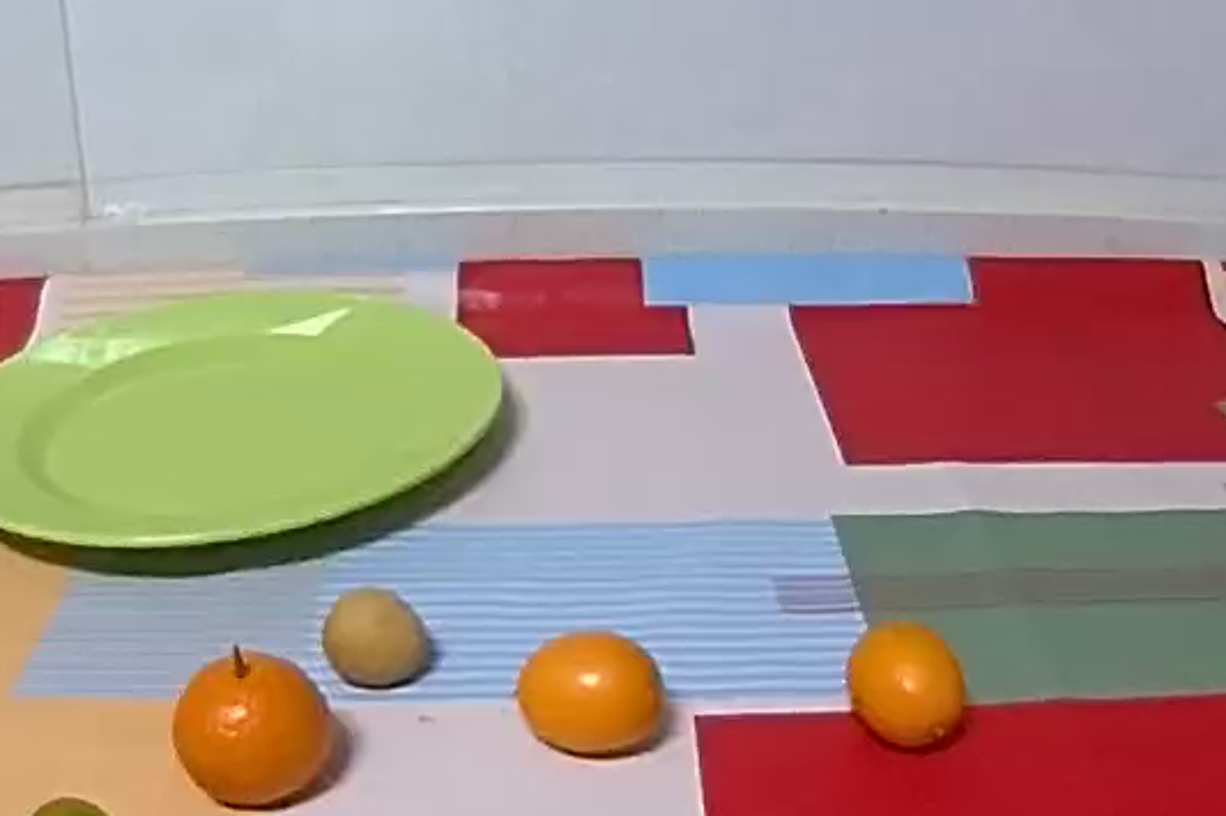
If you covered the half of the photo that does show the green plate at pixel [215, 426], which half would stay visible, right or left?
Right.

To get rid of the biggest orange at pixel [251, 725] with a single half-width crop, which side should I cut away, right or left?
Left.

